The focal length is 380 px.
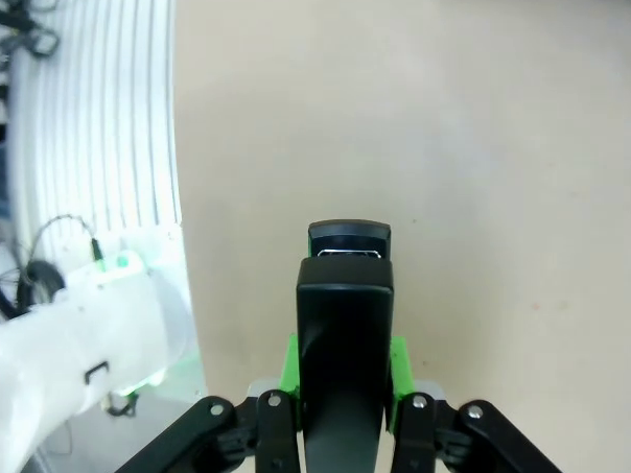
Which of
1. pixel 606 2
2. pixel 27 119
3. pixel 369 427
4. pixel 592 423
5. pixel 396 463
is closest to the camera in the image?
pixel 396 463

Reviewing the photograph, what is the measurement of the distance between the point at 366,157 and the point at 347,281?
15.3 centimetres

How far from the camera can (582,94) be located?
200 mm

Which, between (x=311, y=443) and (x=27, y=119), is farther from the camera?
(x=27, y=119)

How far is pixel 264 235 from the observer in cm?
27.2

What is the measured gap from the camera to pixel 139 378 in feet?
1.329

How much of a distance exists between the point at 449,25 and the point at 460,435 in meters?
0.243

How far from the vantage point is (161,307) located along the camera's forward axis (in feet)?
1.417

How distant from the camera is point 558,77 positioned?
20.4cm

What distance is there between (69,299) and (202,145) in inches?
9.39

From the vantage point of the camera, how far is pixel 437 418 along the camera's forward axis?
105mm

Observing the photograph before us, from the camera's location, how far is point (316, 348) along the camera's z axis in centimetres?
11.5

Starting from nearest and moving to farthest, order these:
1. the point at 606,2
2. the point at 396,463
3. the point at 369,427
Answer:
the point at 396,463
the point at 369,427
the point at 606,2

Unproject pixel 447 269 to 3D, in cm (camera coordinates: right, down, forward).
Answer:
(8.9, 2.2, 24.2)

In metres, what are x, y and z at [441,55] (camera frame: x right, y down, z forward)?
(0.084, -0.122, 0.224)

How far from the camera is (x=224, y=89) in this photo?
0.266 m

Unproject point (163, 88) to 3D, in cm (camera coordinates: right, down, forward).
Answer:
(-19.7, -19.2, 43.5)

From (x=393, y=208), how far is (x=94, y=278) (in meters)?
0.356

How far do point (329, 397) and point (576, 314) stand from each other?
0.208 meters

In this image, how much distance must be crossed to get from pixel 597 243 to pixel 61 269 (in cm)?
68.1

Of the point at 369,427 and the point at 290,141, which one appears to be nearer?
the point at 369,427

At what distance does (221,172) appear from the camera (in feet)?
0.901

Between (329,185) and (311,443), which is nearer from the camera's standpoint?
(311,443)
